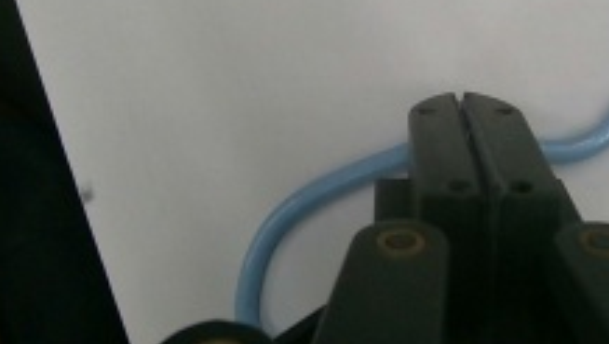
<question>Which object has the greater depth, the spot at (x=171, y=43) or the spot at (x=534, y=199)?</question>
<answer>the spot at (x=171, y=43)</answer>
<question>Give me the range from the camera to the spot at (x=378, y=26).</question>
<answer>11.8 centimeters</answer>
<question>Let me know the depth of the spot at (x=129, y=23).</question>
<answer>13.9 centimeters</answer>
